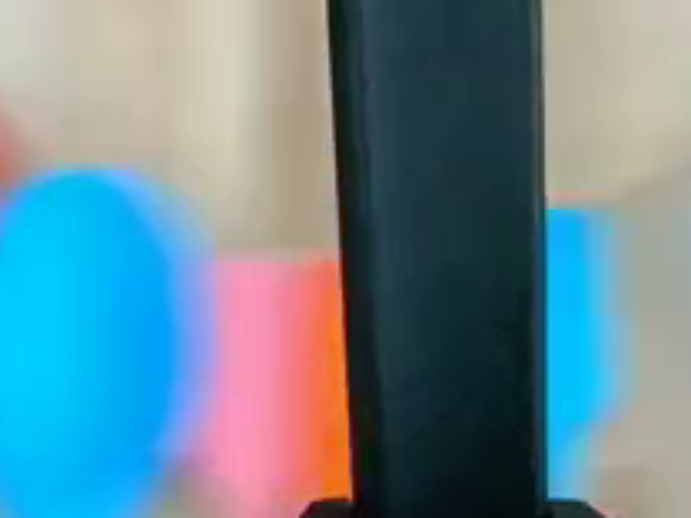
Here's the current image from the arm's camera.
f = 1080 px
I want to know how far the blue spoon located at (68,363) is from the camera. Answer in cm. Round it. The blue spoon located at (68,363) sits 25 cm from the camera.
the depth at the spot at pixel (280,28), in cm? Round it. The spot at pixel (280,28) appears at a camera distance of 32 cm.
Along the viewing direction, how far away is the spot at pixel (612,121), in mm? The distance from the camera to the spot at pixel (612,121) is 316 mm.
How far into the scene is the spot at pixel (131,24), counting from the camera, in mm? From the viewpoint of this photo, the spot at pixel (131,24) is 314 mm away.
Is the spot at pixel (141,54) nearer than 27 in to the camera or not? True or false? true
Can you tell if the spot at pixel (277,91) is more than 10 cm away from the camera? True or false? true
